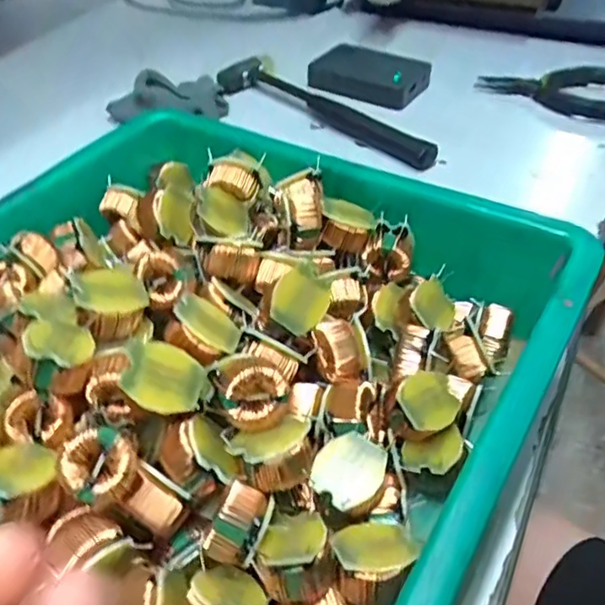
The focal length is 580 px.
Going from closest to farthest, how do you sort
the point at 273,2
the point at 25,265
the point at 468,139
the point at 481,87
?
1. the point at 25,265
2. the point at 481,87
3. the point at 468,139
4. the point at 273,2

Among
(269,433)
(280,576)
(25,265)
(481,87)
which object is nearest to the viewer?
(280,576)

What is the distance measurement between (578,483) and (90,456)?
1070mm

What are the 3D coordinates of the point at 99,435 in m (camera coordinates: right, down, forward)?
(-0.071, 0.047, 0.203)

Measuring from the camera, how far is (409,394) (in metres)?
0.253

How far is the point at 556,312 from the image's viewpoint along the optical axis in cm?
24.5

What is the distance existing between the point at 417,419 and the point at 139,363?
0.116 meters

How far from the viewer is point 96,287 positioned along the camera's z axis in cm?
25.1

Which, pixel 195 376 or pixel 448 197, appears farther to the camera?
pixel 448 197

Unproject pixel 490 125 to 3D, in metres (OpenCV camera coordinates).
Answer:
(0.183, -0.172, 0.573)

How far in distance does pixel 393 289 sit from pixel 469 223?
5.2 centimetres

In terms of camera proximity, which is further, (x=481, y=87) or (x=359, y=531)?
(x=481, y=87)

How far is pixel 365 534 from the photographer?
0.218 metres

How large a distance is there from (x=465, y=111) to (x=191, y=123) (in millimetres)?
325

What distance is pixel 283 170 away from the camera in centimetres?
35.3

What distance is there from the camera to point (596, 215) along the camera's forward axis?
61.0 centimetres

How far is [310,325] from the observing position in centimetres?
25.9

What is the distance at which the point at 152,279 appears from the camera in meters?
0.264

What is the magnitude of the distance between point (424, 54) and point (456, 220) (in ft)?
1.843

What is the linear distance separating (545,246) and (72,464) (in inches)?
9.18

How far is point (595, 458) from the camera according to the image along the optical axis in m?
1.100

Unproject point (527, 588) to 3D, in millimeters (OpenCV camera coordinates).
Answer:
(181, 231, 472)
